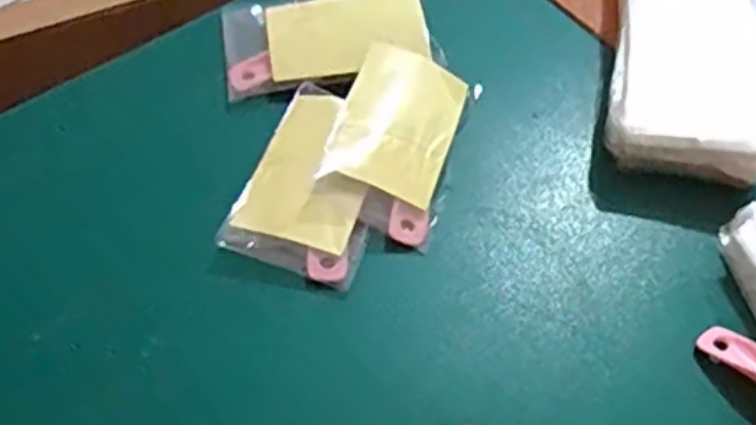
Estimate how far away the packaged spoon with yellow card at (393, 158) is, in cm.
44.0
